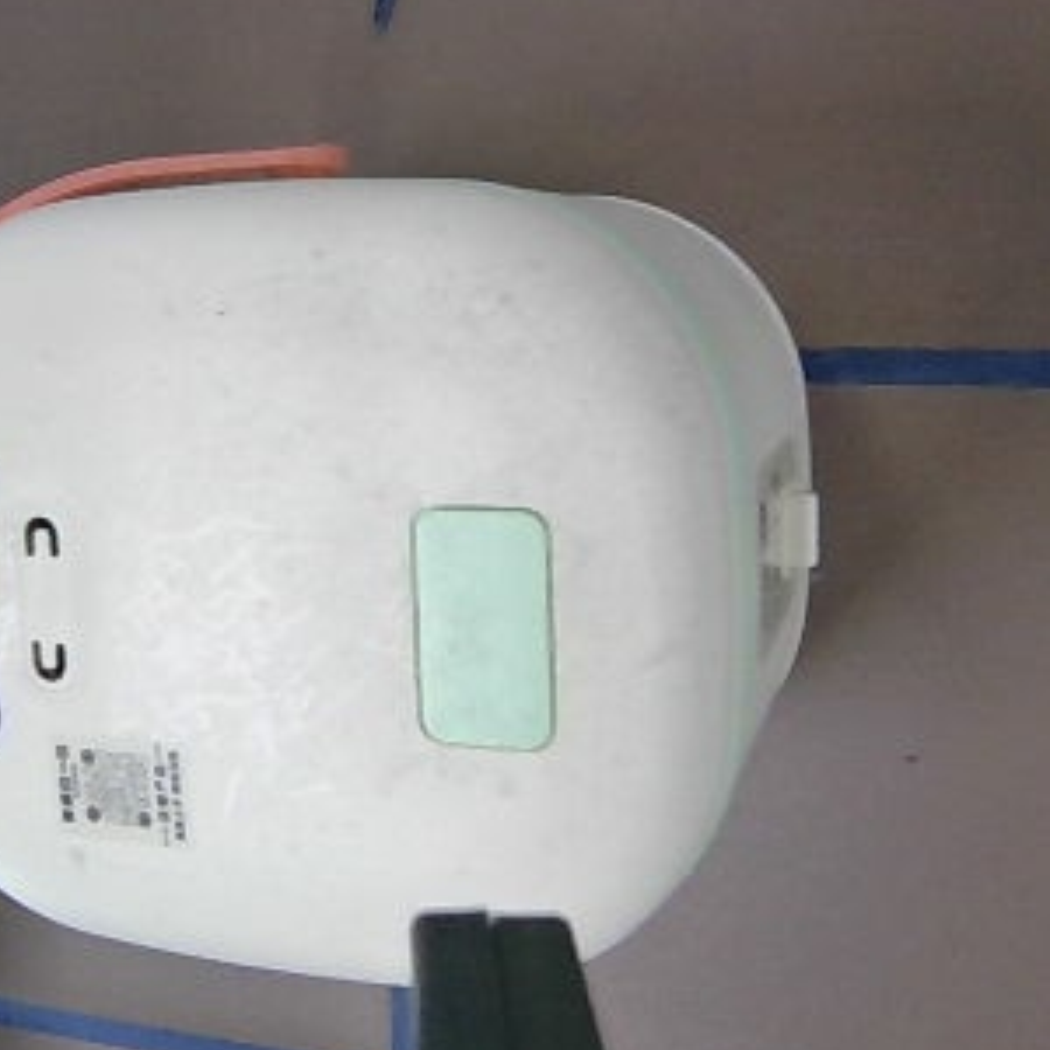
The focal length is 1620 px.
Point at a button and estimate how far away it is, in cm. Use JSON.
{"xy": [477, 558], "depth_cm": 29.2}
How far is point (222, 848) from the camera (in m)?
0.32
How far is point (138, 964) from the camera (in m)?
0.56
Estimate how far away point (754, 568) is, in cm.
32.7
